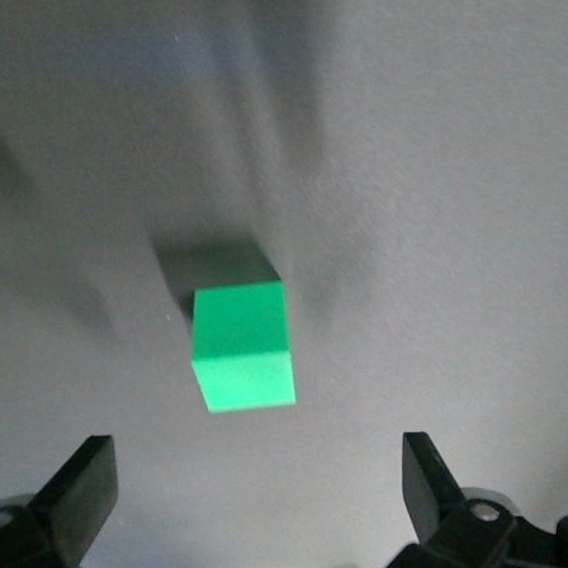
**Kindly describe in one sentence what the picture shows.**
The picture shows a bright green cube casting a dark shadow on a plain grey surface, with two black gripper jaws visible at the lower corners.

**How far do I need to slide sideways to line up with the green cube at 244,348?**
Left 0.7 centimeters

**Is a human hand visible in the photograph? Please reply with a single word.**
No

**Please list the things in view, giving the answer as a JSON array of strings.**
["green cube", "two black gripper jaws", "grey surface"]

**How much up-down offset separates the green cube at 244,348 from the TCP's approach line in the tool frame?**
Up 3.7 centimeters

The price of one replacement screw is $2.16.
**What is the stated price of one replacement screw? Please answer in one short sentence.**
The stated price of one replacement screw is $2.16.

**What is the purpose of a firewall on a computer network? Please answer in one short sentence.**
A firewall monitors network traffic and blocks connections that its rules do not permit.

